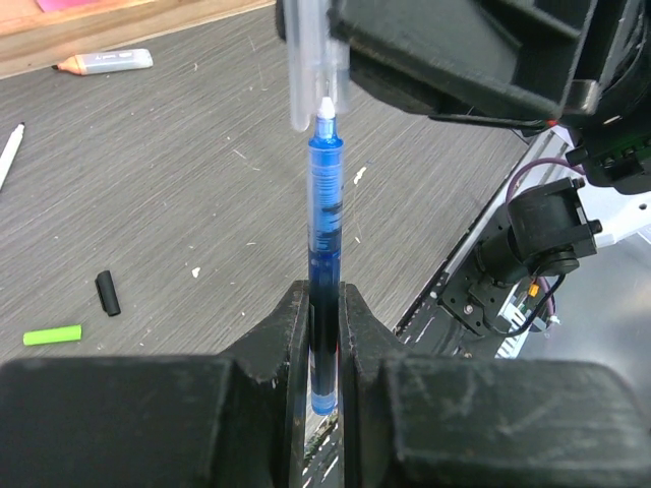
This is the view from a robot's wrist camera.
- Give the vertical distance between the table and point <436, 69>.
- approx. 33.4 centimetres
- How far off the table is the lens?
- approx. 39.5 centimetres
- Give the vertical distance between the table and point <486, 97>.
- approx. 32.8 centimetres
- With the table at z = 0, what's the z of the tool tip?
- approx. 25.8 centimetres
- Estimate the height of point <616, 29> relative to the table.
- approx. 34.1 centimetres
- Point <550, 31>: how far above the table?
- approx. 34.0 centimetres
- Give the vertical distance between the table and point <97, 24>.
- approx. 3.8 centimetres
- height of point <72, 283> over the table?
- approx. 0.0 centimetres
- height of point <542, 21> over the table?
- approx. 34.2 centimetres
